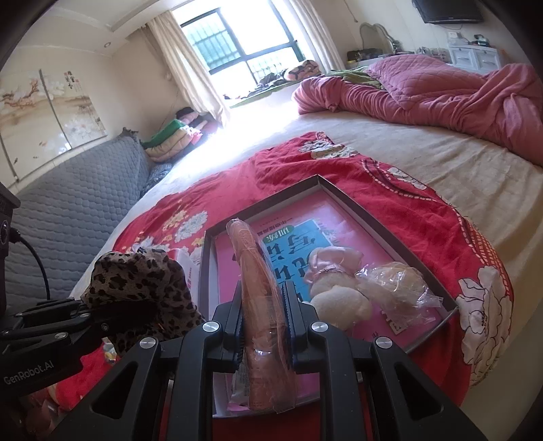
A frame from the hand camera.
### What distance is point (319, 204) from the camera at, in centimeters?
It's roughly 32.4cm from the lens.

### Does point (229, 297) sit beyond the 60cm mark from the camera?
no

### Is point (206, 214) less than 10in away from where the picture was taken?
no

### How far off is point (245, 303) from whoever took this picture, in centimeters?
That's 8.7cm.

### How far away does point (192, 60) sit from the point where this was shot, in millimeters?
Its depth is about 1831mm.

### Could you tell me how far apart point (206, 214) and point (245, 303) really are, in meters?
Close to 0.444m.

